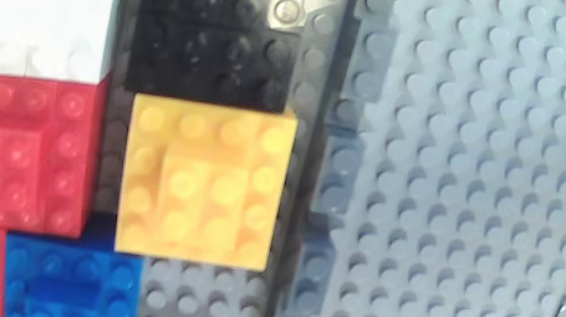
Q: A horizontal line sweeps down the photo from the top edge. Which of the baseplate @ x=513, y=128 or the blue brick @ x=71, y=290 does it touch first?
A: the baseplate
Q: In a copy of this image mirrored left-to-right, is the orange brick @ x=205, y=165 to the right or left of the baseplate?
A: right
Q: Should the operator aim the camera further right or left to frame the baseplate in the middle?
A: right
Q: If the gripper drifted off the blue brick @ x=71, y=290 and ended up over the orange brick @ x=205, y=165, which way did it drift, right or left?
A: right
